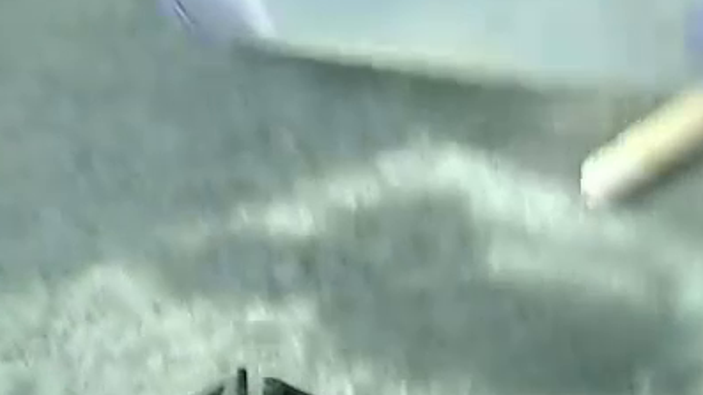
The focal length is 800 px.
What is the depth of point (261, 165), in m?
0.277
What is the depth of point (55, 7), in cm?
35.0
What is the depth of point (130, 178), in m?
0.290
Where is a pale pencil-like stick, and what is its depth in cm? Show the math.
Position in the image: (702, 114)
Endpoints: (643, 119), (674, 167)
Size in pixels = √((674 - 643)² + (167 - 119)²) = 57 px
Physical size ≈ 1.8 cm
Distance = focal length · physical size / size in pixels = 800 · 1.8 / 57 = 25.3 cm
